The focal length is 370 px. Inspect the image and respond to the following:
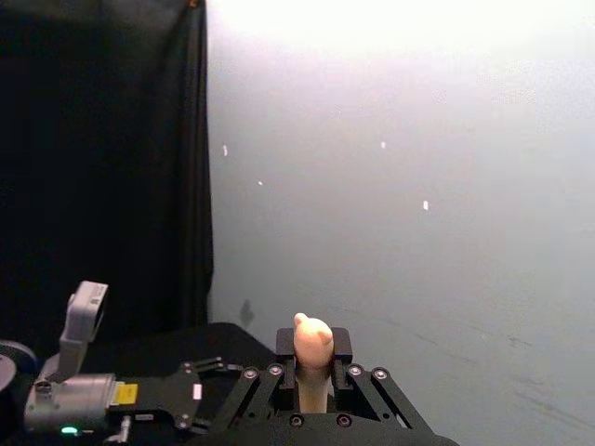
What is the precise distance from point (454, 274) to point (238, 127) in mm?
632

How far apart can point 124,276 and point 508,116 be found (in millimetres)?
935

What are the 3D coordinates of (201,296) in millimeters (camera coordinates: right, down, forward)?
(-274, 215, 1066)

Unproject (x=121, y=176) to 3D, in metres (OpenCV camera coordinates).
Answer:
(-0.449, -0.122, 0.941)

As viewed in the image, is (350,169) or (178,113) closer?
(350,169)

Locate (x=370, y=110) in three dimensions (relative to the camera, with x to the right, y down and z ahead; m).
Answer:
(0.115, -0.174, 0.561)

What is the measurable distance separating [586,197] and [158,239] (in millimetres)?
942

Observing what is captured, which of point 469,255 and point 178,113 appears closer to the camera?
point 469,255

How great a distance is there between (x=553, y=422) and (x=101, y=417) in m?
0.474

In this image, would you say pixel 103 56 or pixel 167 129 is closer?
pixel 103 56

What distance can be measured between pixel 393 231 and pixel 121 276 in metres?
0.756

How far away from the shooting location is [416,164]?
1.630ft

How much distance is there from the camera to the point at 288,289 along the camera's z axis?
2.491 ft

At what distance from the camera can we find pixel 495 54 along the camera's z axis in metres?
0.408

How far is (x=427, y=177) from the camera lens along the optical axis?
19.12 inches

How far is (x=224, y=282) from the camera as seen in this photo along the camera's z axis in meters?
1.005

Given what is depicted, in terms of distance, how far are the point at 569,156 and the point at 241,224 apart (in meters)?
0.687

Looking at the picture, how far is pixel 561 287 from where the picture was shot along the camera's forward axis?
36.7 centimetres

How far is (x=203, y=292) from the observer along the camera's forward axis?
1.070 meters

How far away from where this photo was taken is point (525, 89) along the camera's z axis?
0.385 metres

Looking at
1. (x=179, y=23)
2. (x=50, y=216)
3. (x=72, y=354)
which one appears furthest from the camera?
(x=179, y=23)

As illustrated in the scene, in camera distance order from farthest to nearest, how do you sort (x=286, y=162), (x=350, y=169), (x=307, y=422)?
(x=286, y=162), (x=350, y=169), (x=307, y=422)

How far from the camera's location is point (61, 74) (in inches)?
33.19
